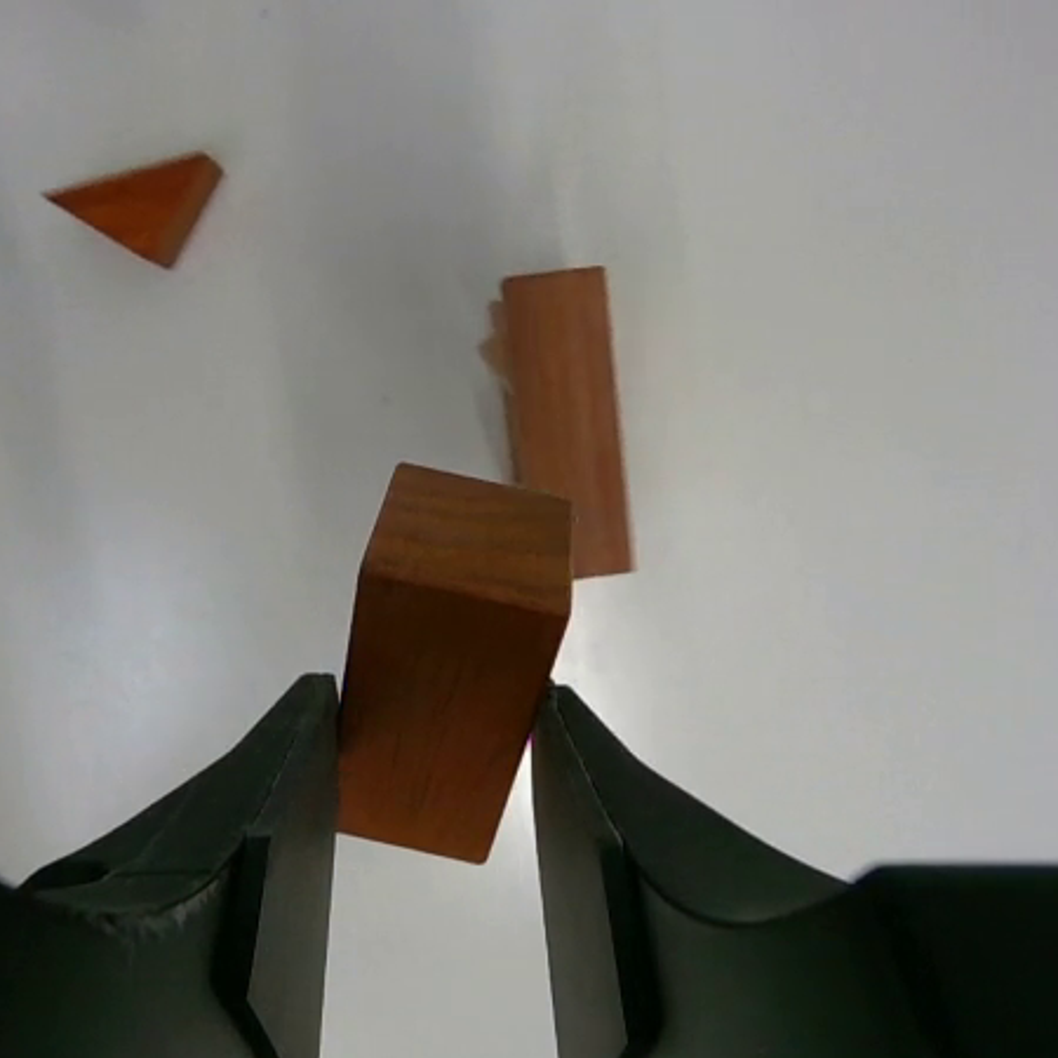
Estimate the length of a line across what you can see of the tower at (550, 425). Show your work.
True size ≈ 3.2 cm
Edge pixels: (509, 430), (619, 419)
Size in pixels = √((619 - 509)² + (430 - 419)²) = 111 px
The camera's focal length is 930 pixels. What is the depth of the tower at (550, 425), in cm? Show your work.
Depth = focal length · true size / size in pixels = 930 · 3.2 / 111 = 26.8 cm
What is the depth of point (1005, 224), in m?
0.337
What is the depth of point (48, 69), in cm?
33.5
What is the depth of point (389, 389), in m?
0.353
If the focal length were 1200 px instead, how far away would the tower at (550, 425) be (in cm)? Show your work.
Depth = focal length · true size / size in pixels = 1200 · 3.2 / 111 = 34.6 cm
